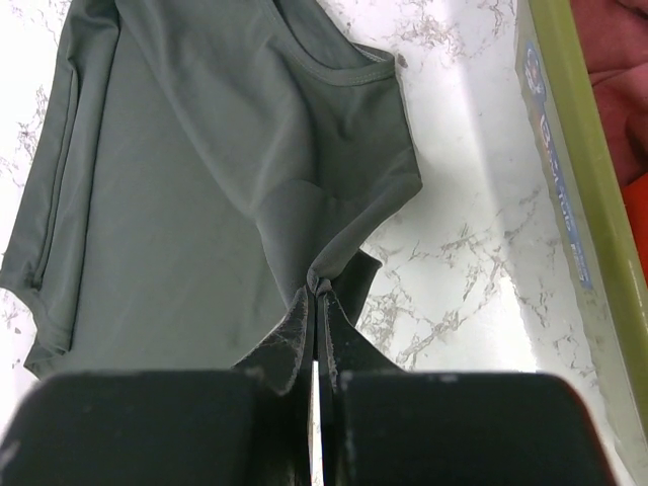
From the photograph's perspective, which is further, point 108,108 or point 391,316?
point 108,108

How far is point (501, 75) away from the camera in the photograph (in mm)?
273

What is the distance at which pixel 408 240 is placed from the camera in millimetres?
294

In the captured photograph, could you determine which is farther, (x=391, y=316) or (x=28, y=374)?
(x=28, y=374)

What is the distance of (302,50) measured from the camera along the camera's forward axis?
314 millimetres

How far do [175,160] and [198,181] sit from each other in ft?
0.116

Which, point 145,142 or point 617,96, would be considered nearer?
point 617,96

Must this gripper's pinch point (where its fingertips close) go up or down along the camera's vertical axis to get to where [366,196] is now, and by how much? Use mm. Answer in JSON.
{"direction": "up", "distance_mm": 56}

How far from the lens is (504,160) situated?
272mm

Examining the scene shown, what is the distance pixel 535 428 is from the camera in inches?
1.22

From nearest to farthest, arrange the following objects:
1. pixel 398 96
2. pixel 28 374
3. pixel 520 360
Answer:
pixel 520 360 → pixel 398 96 → pixel 28 374

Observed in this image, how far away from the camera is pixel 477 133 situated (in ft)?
0.913

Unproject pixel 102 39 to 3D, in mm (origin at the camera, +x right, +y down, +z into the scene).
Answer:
(-227, -211, 405)

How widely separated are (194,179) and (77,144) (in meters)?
0.160

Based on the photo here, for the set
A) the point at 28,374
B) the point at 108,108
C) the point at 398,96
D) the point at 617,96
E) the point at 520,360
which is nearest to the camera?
the point at 617,96

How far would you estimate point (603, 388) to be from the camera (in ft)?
0.752

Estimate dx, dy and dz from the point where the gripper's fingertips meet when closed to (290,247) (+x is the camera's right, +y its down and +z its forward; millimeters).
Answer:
(-17, -19, 88)

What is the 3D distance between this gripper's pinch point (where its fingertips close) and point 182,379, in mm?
116

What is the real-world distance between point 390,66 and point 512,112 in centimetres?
9.4

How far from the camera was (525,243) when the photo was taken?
0.873ft

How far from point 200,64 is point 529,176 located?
0.935 feet

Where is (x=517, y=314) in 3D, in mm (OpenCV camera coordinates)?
(133, 48, 267)

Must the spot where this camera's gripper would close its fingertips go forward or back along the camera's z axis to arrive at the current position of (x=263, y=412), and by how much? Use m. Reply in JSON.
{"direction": "back", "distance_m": 0.108}

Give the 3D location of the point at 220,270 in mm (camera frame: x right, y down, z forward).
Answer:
(-90, 24, 351)

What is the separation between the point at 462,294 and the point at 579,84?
18.7 cm

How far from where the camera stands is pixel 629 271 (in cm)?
10.6

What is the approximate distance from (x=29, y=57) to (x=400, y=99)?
43.6 cm
